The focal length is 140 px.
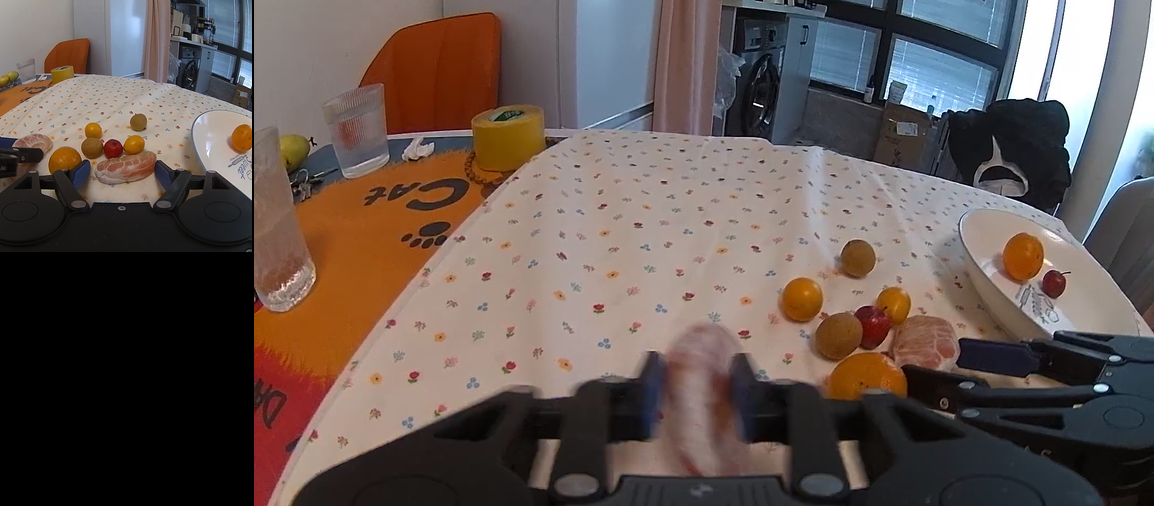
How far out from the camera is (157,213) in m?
0.051

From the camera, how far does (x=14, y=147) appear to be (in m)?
0.118

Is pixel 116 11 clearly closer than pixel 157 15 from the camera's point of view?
Yes

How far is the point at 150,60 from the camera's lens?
1054mm

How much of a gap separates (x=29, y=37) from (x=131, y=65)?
879 mm

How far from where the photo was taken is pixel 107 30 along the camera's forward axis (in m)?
0.758

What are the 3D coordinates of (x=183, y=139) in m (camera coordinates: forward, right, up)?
(0.206, 0.087, -0.020)

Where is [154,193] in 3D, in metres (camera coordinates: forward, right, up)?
(0.137, 0.030, -0.069)

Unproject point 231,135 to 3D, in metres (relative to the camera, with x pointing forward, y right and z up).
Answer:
(0.179, 0.164, -0.014)

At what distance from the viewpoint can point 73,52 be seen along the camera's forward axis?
3.065ft

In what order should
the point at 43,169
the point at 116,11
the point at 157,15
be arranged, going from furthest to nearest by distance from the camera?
the point at 157,15 → the point at 116,11 → the point at 43,169

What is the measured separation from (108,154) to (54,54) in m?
1.193

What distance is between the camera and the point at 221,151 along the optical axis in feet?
0.577

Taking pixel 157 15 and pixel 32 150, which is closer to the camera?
pixel 32 150

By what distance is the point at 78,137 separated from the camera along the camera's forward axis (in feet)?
0.677

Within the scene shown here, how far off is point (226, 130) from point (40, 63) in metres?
1.310

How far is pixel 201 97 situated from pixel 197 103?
4.3 cm

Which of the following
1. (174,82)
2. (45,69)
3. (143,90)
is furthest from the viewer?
(174,82)

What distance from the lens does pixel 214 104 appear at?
31.7cm

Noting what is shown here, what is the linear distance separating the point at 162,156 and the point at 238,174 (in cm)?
11.3

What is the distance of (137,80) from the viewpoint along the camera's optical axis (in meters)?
0.445

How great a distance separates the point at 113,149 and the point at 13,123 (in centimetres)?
23.0

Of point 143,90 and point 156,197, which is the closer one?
point 156,197
